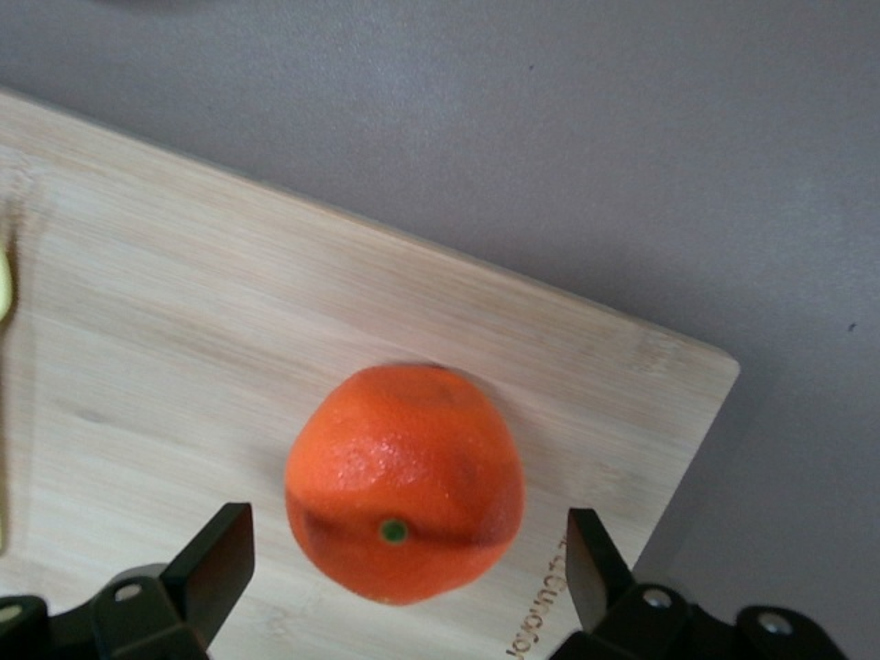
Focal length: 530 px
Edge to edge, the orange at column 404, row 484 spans 7.3 centimetres.
